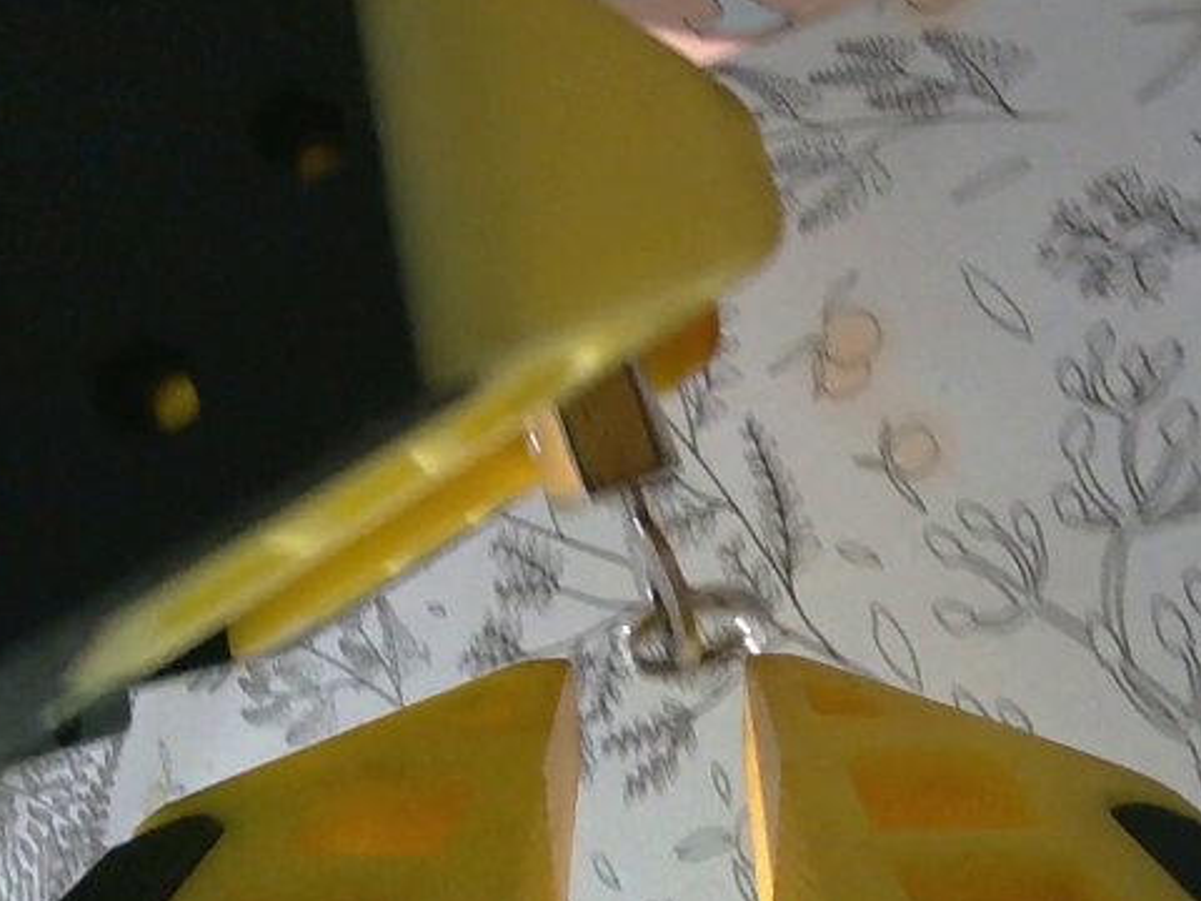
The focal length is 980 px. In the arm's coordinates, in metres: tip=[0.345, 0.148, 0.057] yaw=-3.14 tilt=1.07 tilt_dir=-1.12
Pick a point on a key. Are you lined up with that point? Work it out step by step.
Key: pixel (621, 431)
Where the gripper would land if lowered straight down: (660, 706)
Gap right in the image ≈ 0.013 m (measured in the arm's xy plane; from this camera angle, the point appears left of the landing spot)
Gap up in the image ≈ 0.018 m
Image right, in the arm's axes = (cos(yaw), sin(yaw)) = (cos(-3.14), sin(-3.14)) = (-1.000, -0.002)
Image up, in the arm's axes = (-sin(yaw), cos(yaw)) = (0.002, -1.000)
Move = gap right × image right + gap up × image up = 0.013 × (-1.000, -0.002) + 0.018 × (0.002, -1.000) = (-0.013, -0.018) m
New position = tip + move = (0.345, 0.148) + (-0.013, -0.018) = (0.332, 0.130) m
Distance to move = √((-0.013)² + (-0.018)²) = 0.022 m
Lined up (within 0.02 m)? 0.022 ≥ 0.02, so no
